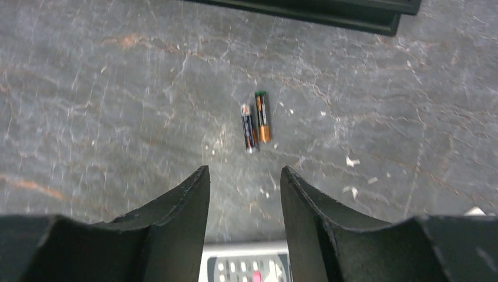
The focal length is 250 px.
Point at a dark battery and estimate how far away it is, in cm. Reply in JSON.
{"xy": [249, 133], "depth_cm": 21.5}
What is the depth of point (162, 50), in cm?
23.6
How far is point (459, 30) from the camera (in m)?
0.199
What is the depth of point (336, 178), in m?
0.212
